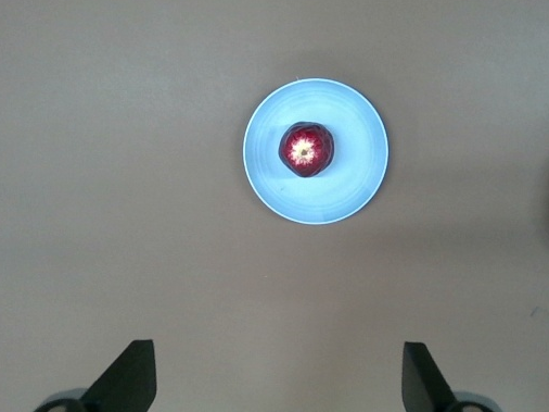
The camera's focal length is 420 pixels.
Q1. Give me the range from the camera to the spot at pixel (x=39, y=344). A rough figure will do. Answer in a sentence.
A1. The spot at pixel (x=39, y=344) appears at a camera distance of 28 inches.

Q2. The spot at pixel (x=77, y=155) or the spot at pixel (x=119, y=374), farther from camera? Answer in a sentence.
A2. Ranking the spot at pixel (x=77, y=155) and the spot at pixel (x=119, y=374) by depth, the farther comes out as the spot at pixel (x=77, y=155).

Q3. I'm wondering how far the spot at pixel (x=499, y=228) is from the spot at pixel (x=77, y=155). A rough figure will do. Answer in a sentence.
A3. Between the spot at pixel (x=77, y=155) and the spot at pixel (x=499, y=228), the distance is 25 inches.

